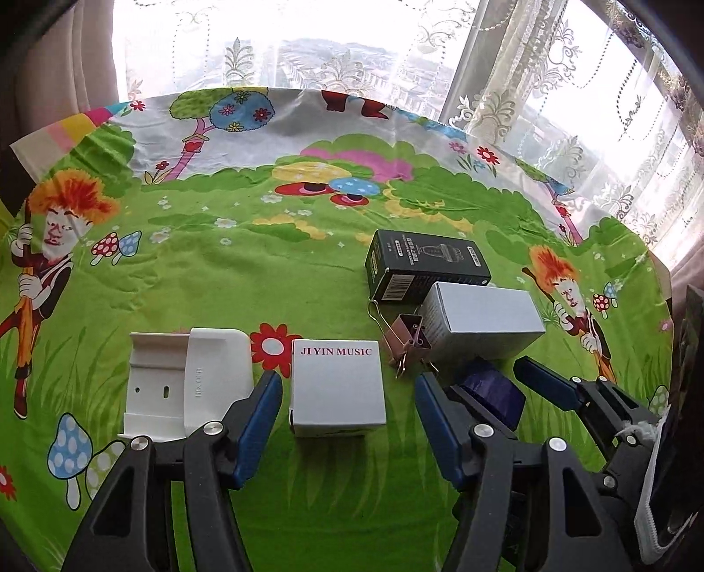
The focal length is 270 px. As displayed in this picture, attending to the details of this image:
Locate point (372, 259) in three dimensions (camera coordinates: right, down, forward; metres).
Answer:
(0.017, -0.031, 0.187)

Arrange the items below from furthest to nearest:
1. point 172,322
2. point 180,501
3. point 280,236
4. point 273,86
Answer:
point 273,86 > point 280,236 > point 172,322 > point 180,501

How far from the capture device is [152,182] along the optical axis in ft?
0.773

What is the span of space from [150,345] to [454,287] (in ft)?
0.617

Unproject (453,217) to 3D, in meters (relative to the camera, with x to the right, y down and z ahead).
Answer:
(0.119, -0.097, 0.277)

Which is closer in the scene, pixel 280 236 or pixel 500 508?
pixel 500 508

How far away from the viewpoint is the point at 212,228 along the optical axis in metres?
0.205

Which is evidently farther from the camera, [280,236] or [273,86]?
[273,86]

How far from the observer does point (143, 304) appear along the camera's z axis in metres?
0.154

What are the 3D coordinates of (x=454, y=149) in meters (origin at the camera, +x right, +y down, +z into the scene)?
(0.165, -0.238, 0.345)

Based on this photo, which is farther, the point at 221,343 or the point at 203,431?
the point at 221,343

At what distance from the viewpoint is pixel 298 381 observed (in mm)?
109

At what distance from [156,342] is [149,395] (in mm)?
32

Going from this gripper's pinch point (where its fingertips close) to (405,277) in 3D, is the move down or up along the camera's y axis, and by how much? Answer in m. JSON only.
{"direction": "up", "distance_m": 0.051}

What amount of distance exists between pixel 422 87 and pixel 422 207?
0.944 feet

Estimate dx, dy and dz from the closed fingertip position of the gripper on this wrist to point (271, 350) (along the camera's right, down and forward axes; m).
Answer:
(-0.045, -0.007, 0.026)

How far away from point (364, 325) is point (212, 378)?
101 millimetres

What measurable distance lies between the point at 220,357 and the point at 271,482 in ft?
0.230

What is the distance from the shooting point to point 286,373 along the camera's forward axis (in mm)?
150

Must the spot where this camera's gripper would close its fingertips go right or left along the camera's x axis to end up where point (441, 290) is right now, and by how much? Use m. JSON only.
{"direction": "right", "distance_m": 0.055}

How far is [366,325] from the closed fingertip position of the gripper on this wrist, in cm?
5.4

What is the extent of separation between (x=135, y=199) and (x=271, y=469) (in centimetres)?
29.6

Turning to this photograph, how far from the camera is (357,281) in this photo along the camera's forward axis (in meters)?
0.199

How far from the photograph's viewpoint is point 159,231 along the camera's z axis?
0.194 metres

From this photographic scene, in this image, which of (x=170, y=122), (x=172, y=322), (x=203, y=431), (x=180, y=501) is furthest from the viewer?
(x=170, y=122)

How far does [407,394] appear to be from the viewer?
0.156 m

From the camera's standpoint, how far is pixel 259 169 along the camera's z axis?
270 mm
